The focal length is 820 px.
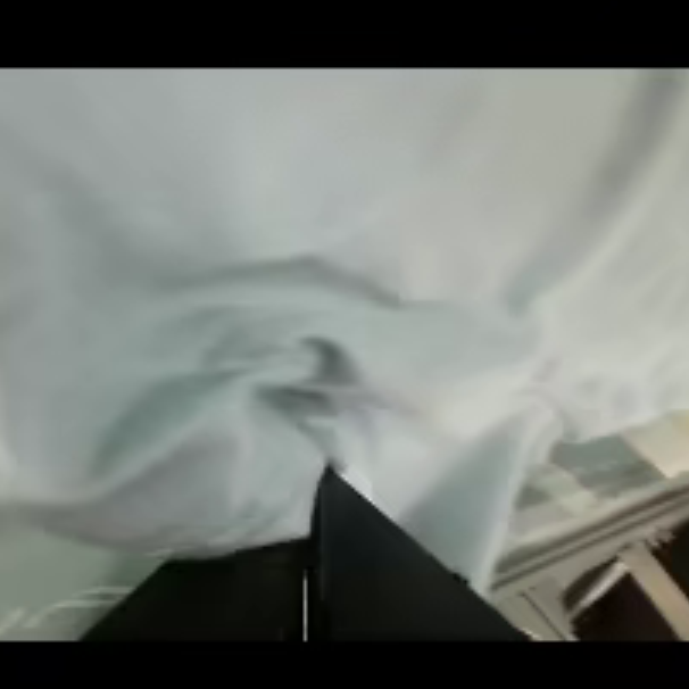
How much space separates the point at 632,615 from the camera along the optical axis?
1.809ft

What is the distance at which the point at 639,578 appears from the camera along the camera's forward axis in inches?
21.83

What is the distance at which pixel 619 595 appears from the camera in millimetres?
560

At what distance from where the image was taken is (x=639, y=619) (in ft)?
1.801
